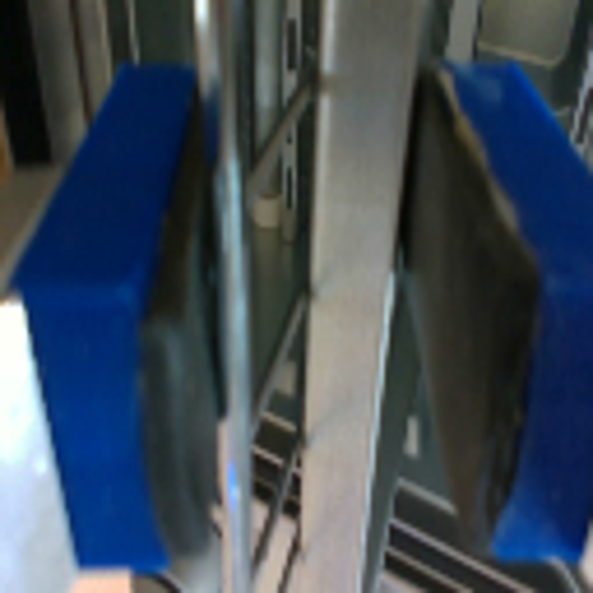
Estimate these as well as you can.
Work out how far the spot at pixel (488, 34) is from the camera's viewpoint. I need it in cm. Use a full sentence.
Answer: The distance from the camera to the spot at pixel (488, 34) is 35.7 cm.
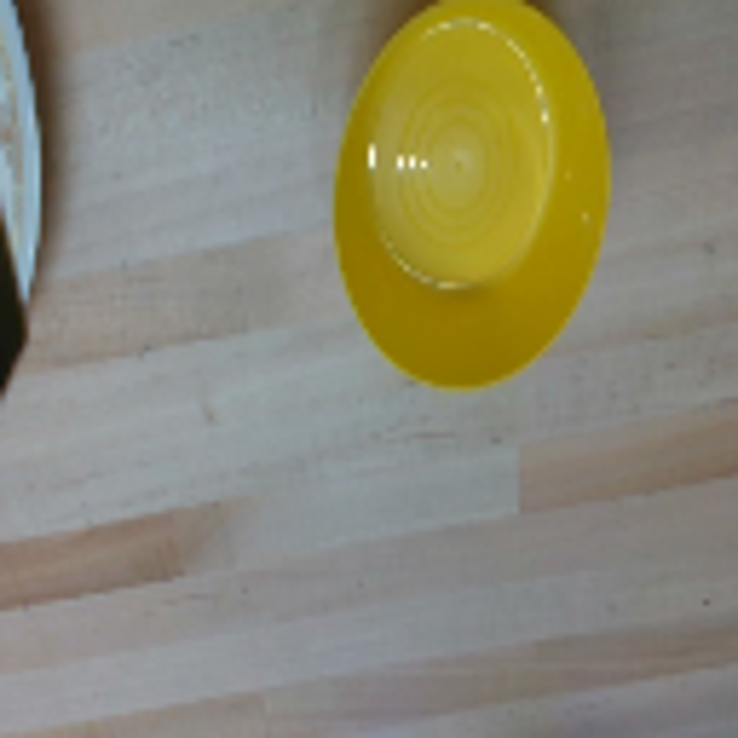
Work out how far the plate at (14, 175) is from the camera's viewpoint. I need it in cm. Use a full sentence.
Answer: The distance from the camera to the plate at (14, 175) is 32.3 cm.
